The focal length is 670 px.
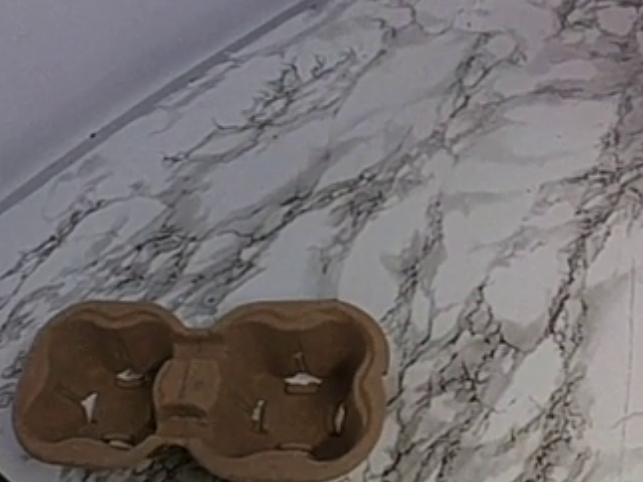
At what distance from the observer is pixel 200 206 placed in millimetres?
493

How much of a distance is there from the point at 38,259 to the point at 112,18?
0.220m

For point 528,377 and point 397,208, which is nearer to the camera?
point 528,377

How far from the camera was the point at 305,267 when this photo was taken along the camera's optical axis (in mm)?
441

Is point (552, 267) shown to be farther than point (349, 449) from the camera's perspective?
Yes

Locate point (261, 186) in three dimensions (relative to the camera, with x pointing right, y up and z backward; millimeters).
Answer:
(-44, 40, -496)

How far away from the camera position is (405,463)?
1.127 ft

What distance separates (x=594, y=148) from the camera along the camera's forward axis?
0.465 meters

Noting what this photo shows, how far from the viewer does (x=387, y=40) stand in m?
0.594

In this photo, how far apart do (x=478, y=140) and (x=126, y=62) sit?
325 millimetres

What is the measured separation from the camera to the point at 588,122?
48.3cm

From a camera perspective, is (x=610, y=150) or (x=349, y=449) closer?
(x=349, y=449)

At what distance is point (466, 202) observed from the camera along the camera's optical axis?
0.453 m

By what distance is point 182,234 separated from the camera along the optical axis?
47.8 centimetres

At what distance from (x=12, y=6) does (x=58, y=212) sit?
170 millimetres

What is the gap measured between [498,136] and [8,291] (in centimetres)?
38.8

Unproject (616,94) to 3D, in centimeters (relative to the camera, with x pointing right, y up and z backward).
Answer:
(23.8, 11.8, -50.0)

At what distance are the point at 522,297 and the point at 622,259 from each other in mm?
73

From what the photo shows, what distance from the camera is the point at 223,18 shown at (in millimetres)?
636

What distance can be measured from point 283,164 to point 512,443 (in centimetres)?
27.0

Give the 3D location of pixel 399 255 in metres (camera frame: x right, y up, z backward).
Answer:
(0.050, -0.010, -0.434)

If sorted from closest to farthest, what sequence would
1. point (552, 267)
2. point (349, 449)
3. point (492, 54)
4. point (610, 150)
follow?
point (349, 449) < point (552, 267) < point (610, 150) < point (492, 54)

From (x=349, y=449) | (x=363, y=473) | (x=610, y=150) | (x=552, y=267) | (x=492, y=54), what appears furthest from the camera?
(x=492, y=54)
